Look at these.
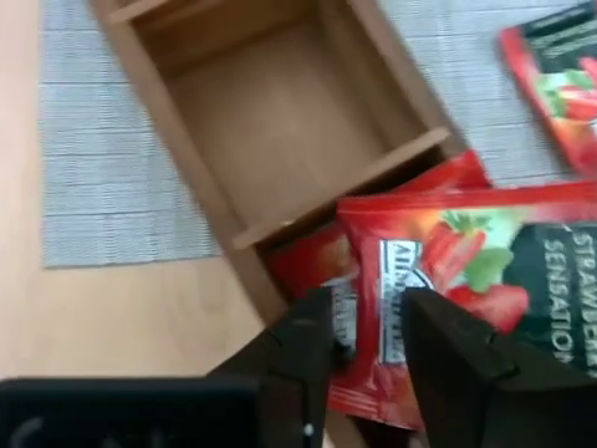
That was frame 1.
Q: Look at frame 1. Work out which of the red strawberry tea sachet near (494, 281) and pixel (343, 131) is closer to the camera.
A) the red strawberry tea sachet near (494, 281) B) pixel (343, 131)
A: A
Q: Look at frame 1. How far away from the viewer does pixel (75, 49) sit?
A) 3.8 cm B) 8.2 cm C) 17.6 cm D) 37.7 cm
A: C
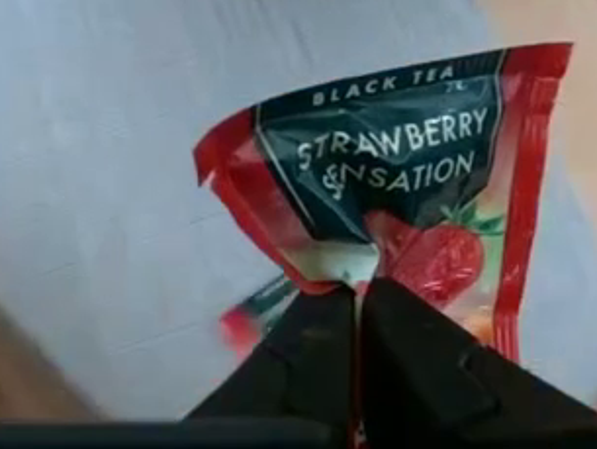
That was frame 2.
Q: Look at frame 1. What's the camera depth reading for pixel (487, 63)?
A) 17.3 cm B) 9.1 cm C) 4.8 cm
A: A
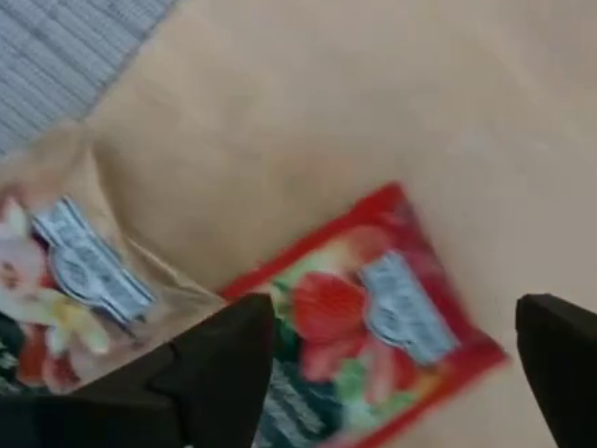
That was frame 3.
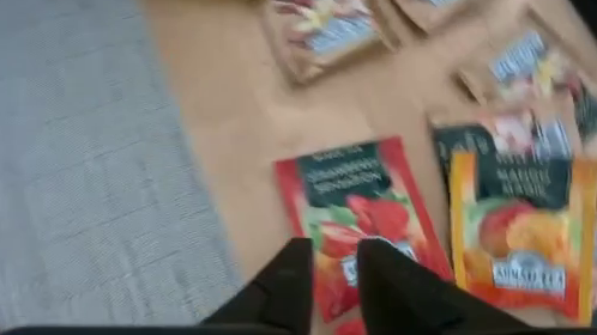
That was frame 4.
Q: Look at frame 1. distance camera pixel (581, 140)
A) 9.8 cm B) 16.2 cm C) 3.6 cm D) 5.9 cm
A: B
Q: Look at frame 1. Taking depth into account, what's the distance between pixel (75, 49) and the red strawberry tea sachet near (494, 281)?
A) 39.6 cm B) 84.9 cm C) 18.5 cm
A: C
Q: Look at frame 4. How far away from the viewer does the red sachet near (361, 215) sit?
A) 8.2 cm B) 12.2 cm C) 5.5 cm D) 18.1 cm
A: D
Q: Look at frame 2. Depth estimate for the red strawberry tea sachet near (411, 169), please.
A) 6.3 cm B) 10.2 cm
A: B
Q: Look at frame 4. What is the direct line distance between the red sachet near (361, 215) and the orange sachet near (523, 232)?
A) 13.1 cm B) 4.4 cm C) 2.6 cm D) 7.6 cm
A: D
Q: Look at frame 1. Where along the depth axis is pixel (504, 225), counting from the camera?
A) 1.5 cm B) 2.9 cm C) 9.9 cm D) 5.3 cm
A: C
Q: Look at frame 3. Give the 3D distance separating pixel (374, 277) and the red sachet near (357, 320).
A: 1.3 cm
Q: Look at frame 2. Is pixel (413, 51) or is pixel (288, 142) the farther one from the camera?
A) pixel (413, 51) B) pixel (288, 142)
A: A
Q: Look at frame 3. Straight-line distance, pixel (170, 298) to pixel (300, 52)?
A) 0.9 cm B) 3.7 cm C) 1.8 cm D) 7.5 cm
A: D
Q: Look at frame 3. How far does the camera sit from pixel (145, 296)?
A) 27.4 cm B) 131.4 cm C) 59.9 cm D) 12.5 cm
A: D
